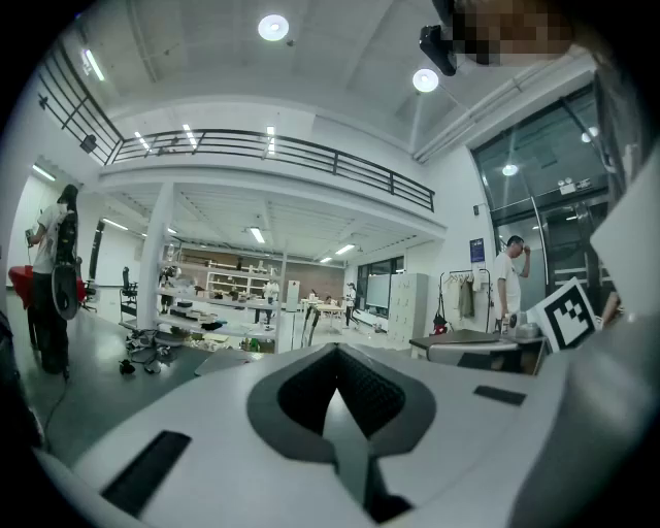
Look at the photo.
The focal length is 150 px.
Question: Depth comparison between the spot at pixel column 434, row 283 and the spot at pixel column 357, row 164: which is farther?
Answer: spot at pixel column 434, row 283

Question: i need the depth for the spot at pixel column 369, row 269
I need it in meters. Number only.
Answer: 5.80

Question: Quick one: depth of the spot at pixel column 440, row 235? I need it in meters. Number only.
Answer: 3.00

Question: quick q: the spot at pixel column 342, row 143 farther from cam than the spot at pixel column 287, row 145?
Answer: yes

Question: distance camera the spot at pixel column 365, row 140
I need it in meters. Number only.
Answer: 3.09

